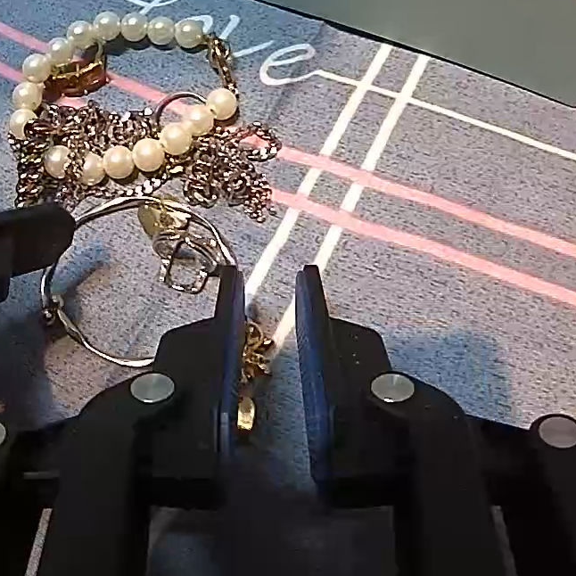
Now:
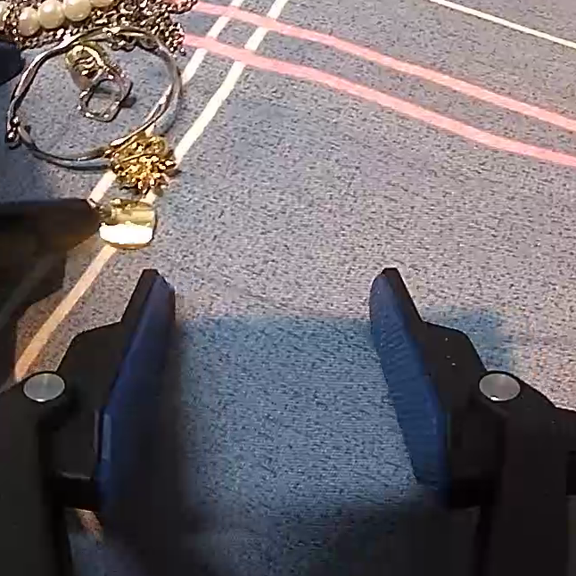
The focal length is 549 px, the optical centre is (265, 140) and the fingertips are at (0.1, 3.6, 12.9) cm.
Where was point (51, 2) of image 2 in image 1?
[118, 149]
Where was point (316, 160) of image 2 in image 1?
[425, 339]
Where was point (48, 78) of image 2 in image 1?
[122, 238]
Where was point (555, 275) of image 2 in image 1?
out of view
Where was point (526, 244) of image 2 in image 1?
out of view
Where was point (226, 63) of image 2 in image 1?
[322, 227]
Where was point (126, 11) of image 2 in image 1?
[203, 161]
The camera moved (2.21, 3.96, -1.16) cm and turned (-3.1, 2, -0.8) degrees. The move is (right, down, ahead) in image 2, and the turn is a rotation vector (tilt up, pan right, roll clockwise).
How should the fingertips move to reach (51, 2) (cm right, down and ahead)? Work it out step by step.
Match in image 1: (118, 149)
Lens distortion: too large to triangulate
Estimated depth ≈ 16.8 cm
Right of the camera ≈ -7.1 cm
Down from the camera ≈ -4.6 cm
From the fingertips = (right, down, depth) - fingertips = (-7.1, -4.6, 16.8) - (0.1, 3.6, 12.9) = (-7.2, -8.2, 3.9) cm
Between the fingers? no
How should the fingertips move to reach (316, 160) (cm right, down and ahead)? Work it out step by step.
Match in image 1: (425, 339)
Lens distortion: too large to triangulate
Estimated depth ≈ 14.6 cm
Right of the camera = (x - centre x) · depth / focal length = (316 - 265) · 14.6 / 549 = 1.4 cm
Down from the camera = (y - centre y) · depth / focal length = (160 - 140) · 14.6 / 549 = 0.5 cm
From the fingertips = (right, down, depth) - fingertips = (1.4, 0.5, 14.6) - (0.1, 3.6, 12.9) = (1.3, -3.1, 1.7) cm
Between the fingers? no
